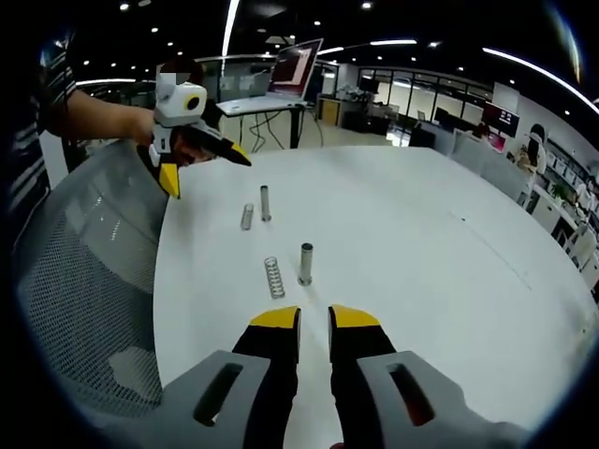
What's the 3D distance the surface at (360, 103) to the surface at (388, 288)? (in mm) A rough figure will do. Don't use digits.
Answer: Five thousand one hundred forty-eight millimetres
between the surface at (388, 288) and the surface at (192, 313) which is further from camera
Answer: The surface at (388, 288)
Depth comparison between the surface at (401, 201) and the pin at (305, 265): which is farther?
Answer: The surface at (401, 201)
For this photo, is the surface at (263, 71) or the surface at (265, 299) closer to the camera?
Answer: The surface at (265, 299)
